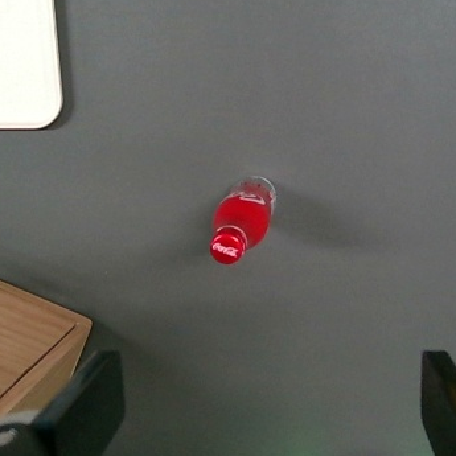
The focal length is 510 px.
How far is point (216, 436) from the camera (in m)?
0.657
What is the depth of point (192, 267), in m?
0.613
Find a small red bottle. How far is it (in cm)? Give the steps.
Pixel: (243, 213)
Opposite edges: (216, 213), (267, 227)
Size in the image = sqrt((267 - 216)^2 + (227 - 213)^2) = 53 px
Actual size ≈ 5.0 cm
Distance = focal length * actual size / size in the image = 510 * 5.0 / 53 = 48.1 cm
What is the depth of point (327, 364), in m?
0.636
